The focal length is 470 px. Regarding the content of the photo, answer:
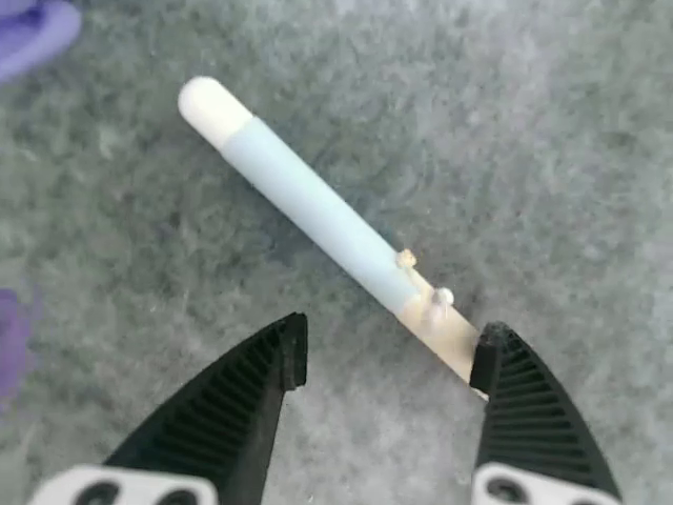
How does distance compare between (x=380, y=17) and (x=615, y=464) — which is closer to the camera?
(x=380, y=17)

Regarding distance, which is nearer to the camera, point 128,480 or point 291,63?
point 128,480

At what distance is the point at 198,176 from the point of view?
4.51 inches

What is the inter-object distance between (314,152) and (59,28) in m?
0.061

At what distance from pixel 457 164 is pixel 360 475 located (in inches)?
3.72

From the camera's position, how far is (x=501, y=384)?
3.98 inches

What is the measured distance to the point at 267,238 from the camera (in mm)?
120

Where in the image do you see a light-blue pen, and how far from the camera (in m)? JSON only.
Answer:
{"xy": [317, 205], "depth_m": 0.113}

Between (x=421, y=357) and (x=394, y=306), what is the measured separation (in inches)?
0.75

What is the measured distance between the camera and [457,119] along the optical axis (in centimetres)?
11.3

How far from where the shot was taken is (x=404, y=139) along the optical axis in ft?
0.375

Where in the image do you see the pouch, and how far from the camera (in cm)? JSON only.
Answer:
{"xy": [32, 25], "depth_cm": 10.3}

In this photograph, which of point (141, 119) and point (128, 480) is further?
point (141, 119)

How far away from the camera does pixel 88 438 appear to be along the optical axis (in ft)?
0.441

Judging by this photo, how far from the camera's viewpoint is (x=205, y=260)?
4.76 inches

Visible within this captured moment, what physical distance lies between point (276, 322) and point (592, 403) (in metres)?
0.095

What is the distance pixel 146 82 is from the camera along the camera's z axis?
108mm

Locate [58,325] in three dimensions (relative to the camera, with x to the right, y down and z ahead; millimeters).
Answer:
(-75, 19, 124)

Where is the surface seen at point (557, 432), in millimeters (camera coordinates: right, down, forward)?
(38, 33, 86)
